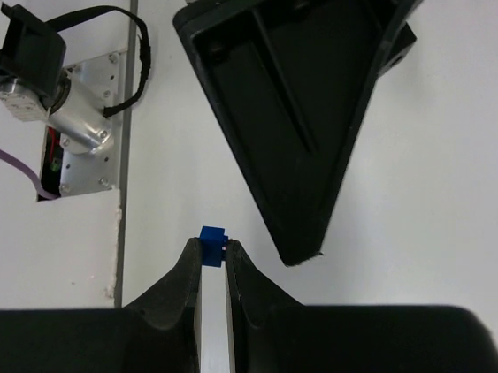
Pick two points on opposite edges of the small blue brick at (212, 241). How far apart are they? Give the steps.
True span ≈ 1.6 cm
Endpoints: (209, 265), (215, 227)
Span in pixels = √((215 - 209)² + (265 - 227)²) = 38 px
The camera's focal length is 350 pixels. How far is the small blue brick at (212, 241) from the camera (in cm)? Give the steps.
Distance from the camera = focal length × true span / span in pixels = 350 × 1.6 / 38 = 14.7 cm
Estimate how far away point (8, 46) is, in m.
0.31
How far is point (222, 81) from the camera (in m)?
0.12
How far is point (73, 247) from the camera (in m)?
0.42
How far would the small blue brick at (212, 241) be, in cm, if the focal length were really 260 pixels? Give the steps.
Distance from the camera = focal length × true span / span in pixels = 260 × 1.6 / 38 = 10.9 cm
